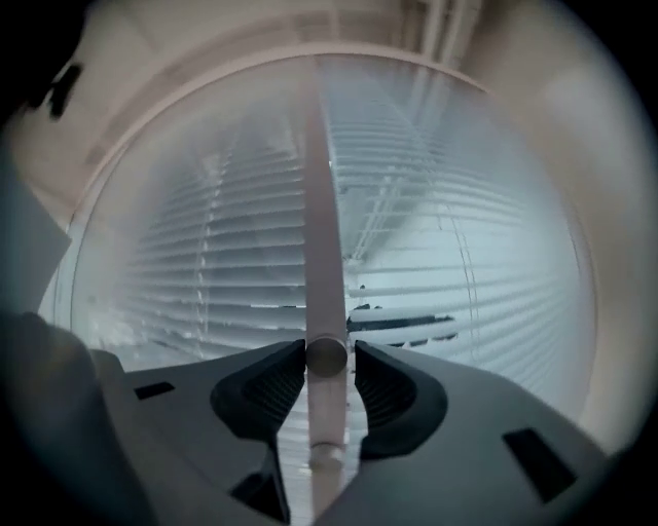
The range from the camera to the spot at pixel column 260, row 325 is 0.146 m.
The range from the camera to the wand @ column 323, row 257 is 0.122 m.
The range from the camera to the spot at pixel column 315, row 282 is 0.119 m.
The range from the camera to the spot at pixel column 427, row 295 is 0.142 m.
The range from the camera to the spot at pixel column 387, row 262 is 0.153 m.
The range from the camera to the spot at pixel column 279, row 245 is 0.166 m.
